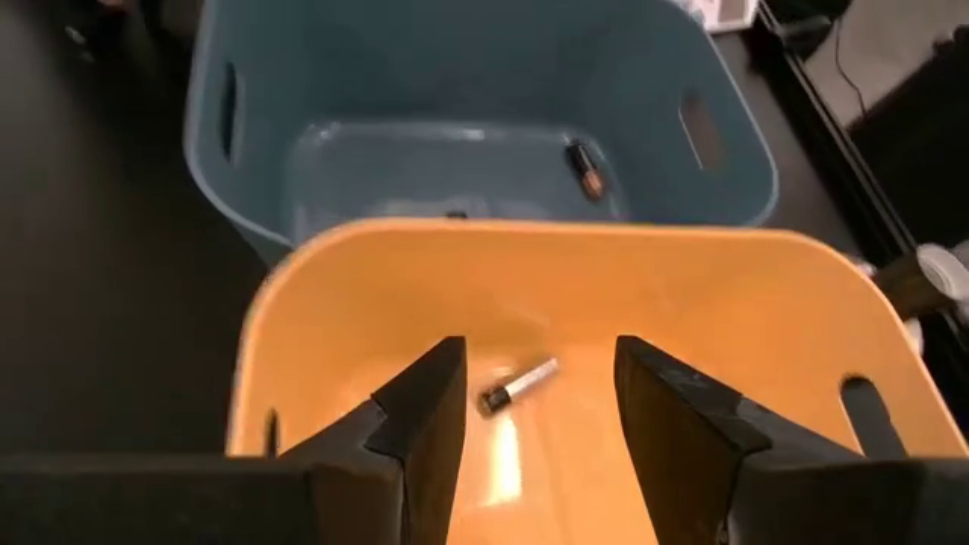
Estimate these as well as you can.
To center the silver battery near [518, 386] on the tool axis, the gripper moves 0.8 centimeters right and 10.4 centimeters down.
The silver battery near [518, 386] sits 17.9 centimeters from the gripper's fingertips.
